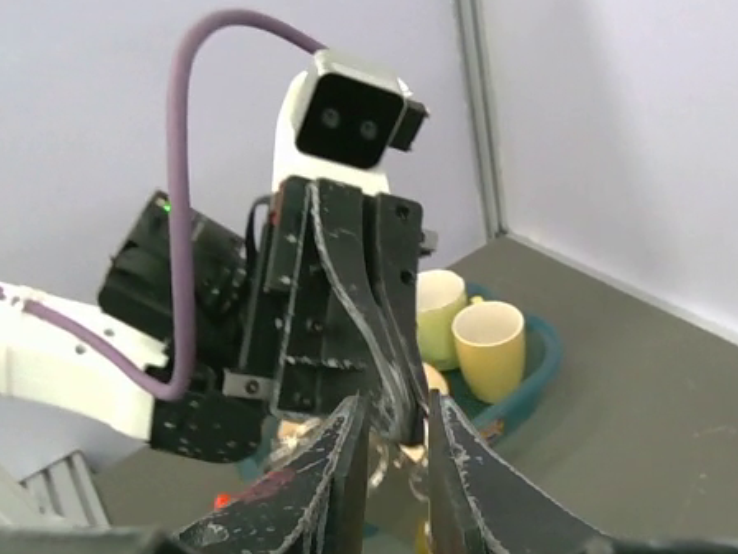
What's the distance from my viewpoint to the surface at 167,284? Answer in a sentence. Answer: The camera is separated from the surface at 167,284 by 33.0 cm.
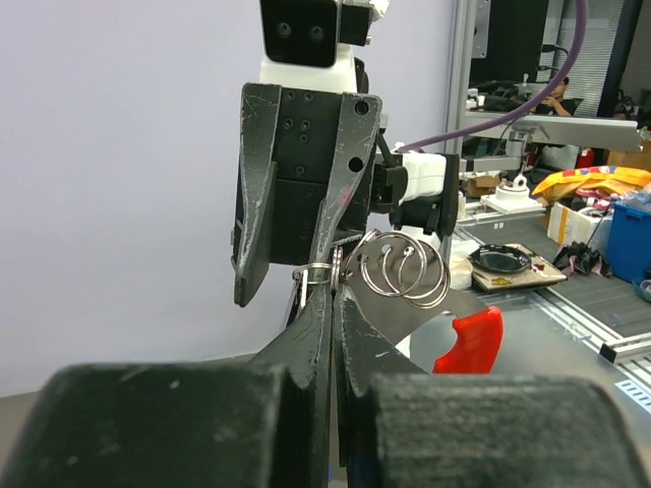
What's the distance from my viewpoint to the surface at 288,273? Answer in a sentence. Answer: The camera is separated from the surface at 288,273 by 82.2 cm.
